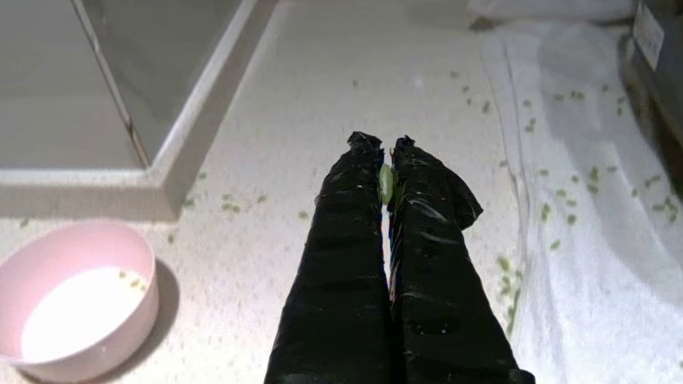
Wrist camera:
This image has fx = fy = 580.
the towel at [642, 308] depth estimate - 37 centimeters
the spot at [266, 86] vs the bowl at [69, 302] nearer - The bowl at [69, 302]
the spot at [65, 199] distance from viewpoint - 47 centimeters
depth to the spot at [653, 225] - 42 centimeters
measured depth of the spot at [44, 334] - 39 centimeters
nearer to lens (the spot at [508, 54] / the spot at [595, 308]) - The spot at [595, 308]
